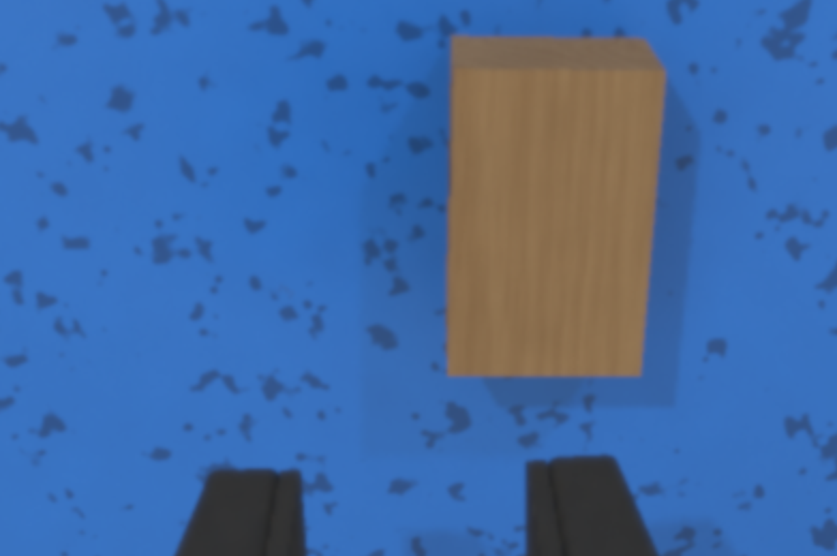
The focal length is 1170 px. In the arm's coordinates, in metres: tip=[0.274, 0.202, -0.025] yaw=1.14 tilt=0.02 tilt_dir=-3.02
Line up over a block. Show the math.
Block: pixel (551, 204)
Going straight down, the gripper lands at: (417, 332)
Gap right in the picture ≈ 0.016 m
Gap up in the picture ≈ 0.025 m
Picture right, in the arm's axes = (cos(yaw), sin(yaw)) = (cos(1.14), sin(1.14)) = (0.418, 0.909)
Picture up, in the arm's axes = (-sin(yaw), cos(yaw)) = (-0.909, 0.418)
Move = gap right · picture right + gap up · picture up = 0.016 · (0.418, 0.909) + 0.025 · (-0.909, 0.418) = (-0.016, 0.025) m
Target = tip + move = (0.274, 0.202) + (-0.016, 0.025) = (0.258, 0.227) m
Distance to move = √((-0.016)² + 0.025²) = 0.030 m
Already lined up (within 0.02 m)? 0.030 ≥ 0.02, so no
